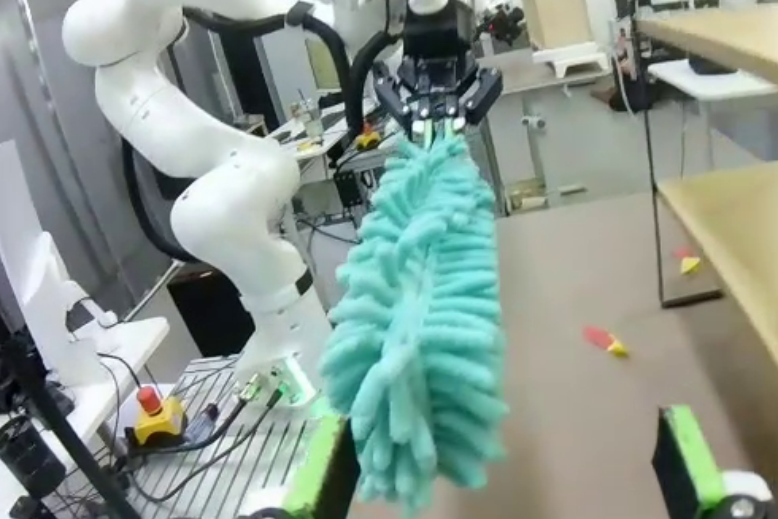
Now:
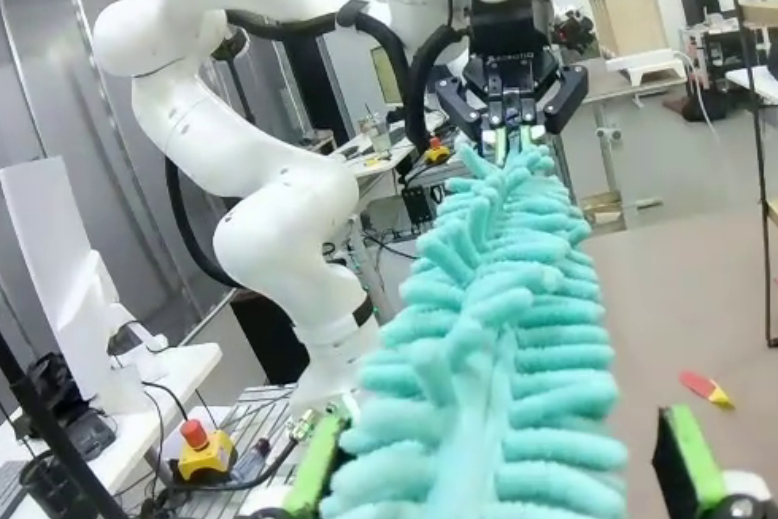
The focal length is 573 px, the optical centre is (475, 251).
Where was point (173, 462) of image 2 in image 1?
[129, 429]
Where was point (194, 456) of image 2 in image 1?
[149, 420]
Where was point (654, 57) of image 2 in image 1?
[579, 51]
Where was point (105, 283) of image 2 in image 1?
[58, 262]
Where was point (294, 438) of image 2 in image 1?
[242, 400]
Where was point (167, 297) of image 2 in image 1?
[100, 280]
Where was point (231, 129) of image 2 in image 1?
[186, 115]
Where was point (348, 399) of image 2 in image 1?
[291, 362]
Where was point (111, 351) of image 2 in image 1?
[68, 326]
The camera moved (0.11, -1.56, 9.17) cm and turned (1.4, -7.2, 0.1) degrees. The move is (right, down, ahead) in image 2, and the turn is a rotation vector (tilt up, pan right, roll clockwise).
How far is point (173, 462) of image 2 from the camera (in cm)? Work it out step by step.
Match in image 1: (129, 429)
Lens distortion: too large to triangulate
Depth by eye ≈ 80.1 cm
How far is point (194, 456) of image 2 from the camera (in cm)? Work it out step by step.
Match in image 1: (149, 420)
Lens distortion: too large to triangulate
Depth by eye ≈ 78.4 cm
